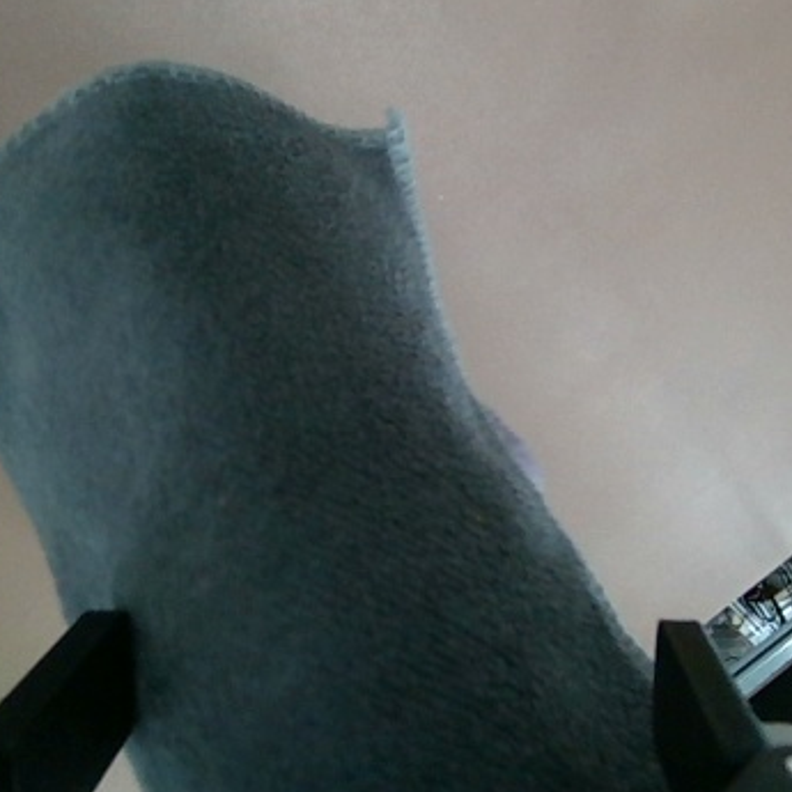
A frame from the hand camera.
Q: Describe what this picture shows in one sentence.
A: A dark grey-green cloth with stitched edges fills much of the view between two black gripper fingers, above a plain pinkish-beige surface.
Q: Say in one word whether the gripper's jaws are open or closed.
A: Open
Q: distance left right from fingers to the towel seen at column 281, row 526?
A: 0.7 in to the left
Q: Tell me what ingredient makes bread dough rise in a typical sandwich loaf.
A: Yeast
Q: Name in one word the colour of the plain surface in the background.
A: Beige
